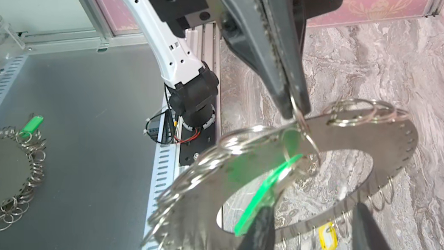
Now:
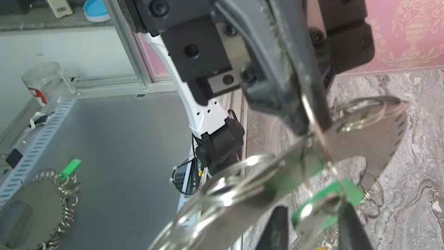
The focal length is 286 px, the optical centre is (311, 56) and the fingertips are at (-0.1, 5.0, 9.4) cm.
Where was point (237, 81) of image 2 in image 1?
[213, 18]
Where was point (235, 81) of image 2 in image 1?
[211, 17]
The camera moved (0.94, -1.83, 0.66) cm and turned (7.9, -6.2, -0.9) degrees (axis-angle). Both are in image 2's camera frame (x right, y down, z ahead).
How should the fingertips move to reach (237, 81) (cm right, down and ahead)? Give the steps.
Match in image 1: (213, 18)
Lens distortion: small, but non-square pixels can throw off triangulation
Depth: about 15.8 cm
Right of the camera = (x - centre x) * depth / focal length = (237 - 311) * 15.8 / 286 = -4.1 cm
Down from the camera = (y - centre y) * depth / focal length = (81 - 56) * 15.8 / 286 = 1.4 cm
From the fingertips = (right, down, depth) - fingertips = (-4.1, 1.4, 15.8) - (-0.1, 5.0, 9.4) = (-4.0, -3.6, 6.4) cm
Between the fingers? no
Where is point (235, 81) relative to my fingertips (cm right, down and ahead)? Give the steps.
Match in image 1: (211, 17)
Lens distortion: small, but non-square pixels can throw off triangulation
Depth: about 15.8 cm
Right of the camera = (x - centre x) * depth / focal length = (235 - 311) * 15.8 / 286 = -4.2 cm
Down from the camera = (y - centre y) * depth / focal length = (81 - 56) * 15.8 / 286 = 1.4 cm
From the fingertips = (right, down, depth) - fingertips = (-4.2, 1.4, 15.8) - (-0.1, 5.0, 9.4) = (-4.1, -3.6, 6.4) cm
Between the fingers? no
